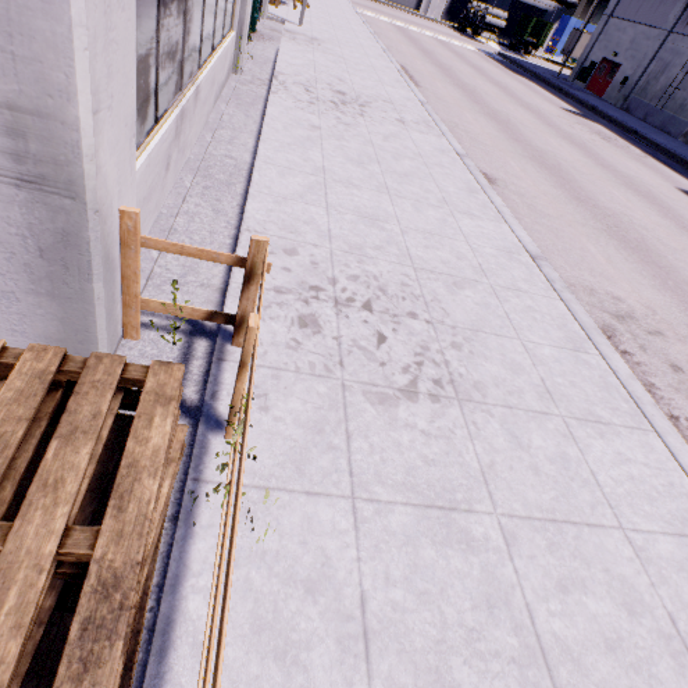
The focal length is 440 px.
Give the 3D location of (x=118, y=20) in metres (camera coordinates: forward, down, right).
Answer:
(2.61, -1.96, -1.37)

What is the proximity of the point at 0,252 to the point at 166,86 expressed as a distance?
360cm

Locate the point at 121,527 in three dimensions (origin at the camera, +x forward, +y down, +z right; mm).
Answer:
(1715, 727, -884)

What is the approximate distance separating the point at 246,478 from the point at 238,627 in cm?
97

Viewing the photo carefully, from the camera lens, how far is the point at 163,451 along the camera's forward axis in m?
2.00

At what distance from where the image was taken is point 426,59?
87.9 feet

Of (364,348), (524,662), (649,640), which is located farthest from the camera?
(364,348)

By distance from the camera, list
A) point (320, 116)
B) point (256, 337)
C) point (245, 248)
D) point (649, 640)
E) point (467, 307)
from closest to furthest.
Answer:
point (256, 337) → point (649, 640) → point (245, 248) → point (467, 307) → point (320, 116)

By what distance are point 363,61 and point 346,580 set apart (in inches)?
799

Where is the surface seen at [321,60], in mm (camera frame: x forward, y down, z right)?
(16121, -10314, -850)

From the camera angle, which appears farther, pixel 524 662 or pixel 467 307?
pixel 467 307

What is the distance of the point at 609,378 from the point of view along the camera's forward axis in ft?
19.3

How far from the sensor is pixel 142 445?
199 cm

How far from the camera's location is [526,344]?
589 cm

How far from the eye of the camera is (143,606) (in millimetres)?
2267

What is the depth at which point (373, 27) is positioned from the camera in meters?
32.0

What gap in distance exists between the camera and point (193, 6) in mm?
6193

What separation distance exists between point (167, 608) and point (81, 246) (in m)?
2.38

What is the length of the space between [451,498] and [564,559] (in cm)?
98

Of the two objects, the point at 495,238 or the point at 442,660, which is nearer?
the point at 442,660

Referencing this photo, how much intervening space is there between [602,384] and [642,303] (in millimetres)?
4015

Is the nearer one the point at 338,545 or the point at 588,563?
the point at 338,545

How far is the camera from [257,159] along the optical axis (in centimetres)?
780
